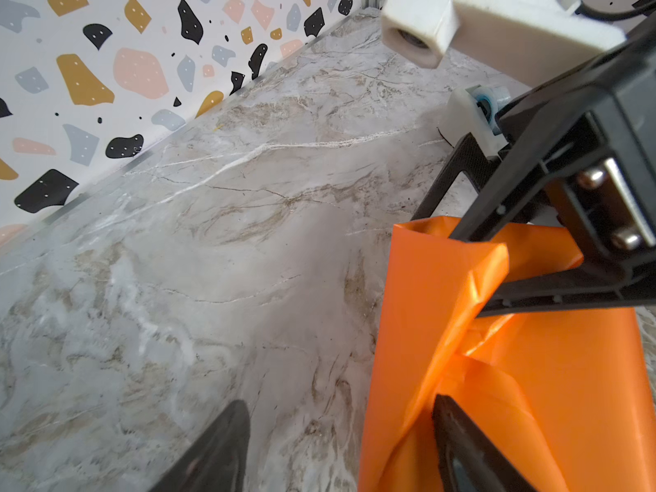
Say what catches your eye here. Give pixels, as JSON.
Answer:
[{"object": "paper", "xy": [552, 383]}]

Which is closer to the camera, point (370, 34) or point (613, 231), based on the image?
point (613, 231)

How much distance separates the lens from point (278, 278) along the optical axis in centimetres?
26.9

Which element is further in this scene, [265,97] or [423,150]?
[265,97]

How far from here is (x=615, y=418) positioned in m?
0.097

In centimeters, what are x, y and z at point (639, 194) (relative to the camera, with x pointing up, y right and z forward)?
(1.3, 8.5, 7.1)

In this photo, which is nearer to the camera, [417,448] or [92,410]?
[417,448]

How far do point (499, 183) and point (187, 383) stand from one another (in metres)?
0.251

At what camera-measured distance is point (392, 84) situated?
0.430 meters

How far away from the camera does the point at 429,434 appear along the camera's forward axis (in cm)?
8.9

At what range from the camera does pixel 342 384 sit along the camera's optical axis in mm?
215

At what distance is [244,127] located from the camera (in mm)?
398

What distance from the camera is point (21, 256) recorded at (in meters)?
0.308

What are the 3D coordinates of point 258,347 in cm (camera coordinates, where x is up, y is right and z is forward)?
(-8.2, -5.8, 23.6)

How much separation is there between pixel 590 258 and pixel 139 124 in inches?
19.32

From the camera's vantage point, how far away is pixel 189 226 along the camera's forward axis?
0.311 m

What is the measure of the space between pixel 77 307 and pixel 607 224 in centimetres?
37.7

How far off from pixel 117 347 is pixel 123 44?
330mm
